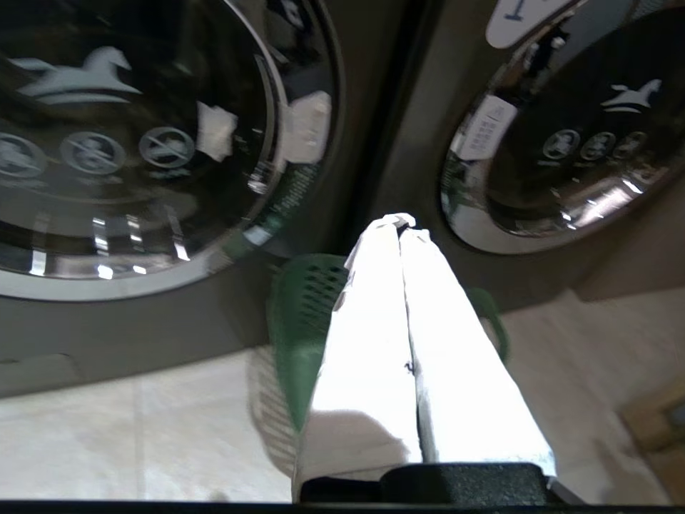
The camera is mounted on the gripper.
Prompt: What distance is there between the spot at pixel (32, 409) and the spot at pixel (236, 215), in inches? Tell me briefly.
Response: distance from the spot at pixel (32, 409) to the spot at pixel (236, 215) is roughly 23 in

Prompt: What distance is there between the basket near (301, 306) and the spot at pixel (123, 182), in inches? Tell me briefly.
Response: distance from the basket near (301, 306) to the spot at pixel (123, 182) is roughly 14 in

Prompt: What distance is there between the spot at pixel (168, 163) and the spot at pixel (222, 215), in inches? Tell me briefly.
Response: distance from the spot at pixel (168, 163) to the spot at pixel (222, 215) is roughly 4 in

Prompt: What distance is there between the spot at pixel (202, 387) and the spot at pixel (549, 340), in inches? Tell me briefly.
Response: distance from the spot at pixel (202, 387) to the spot at pixel (549, 340) is roughly 33 in

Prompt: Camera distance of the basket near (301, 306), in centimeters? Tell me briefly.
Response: From the viewpoint of this photo, the basket near (301, 306) is 80 cm away.

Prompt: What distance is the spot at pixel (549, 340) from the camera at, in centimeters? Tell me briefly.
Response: The range from the camera to the spot at pixel (549, 340) is 116 cm.

